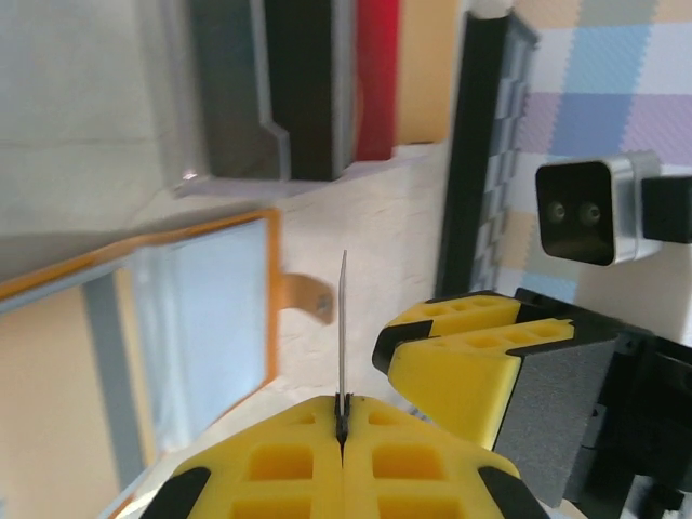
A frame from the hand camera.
Of the point at column 375, row 133 and the point at column 587, row 386, the one with the larger depth is the point at column 375, row 133.
The distance between the lens and the point at column 158, row 31 is 15.2 centimetres.
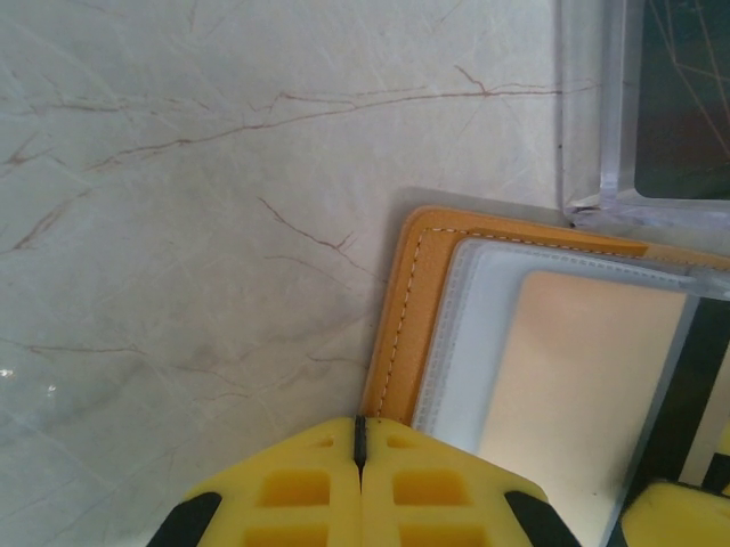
Of the point at column 645, row 303 and the point at column 185, row 438, the one with the larger depth is the point at column 645, row 303.
The distance between the lens and the point at column 598, row 109 is 9.2 centimetres.
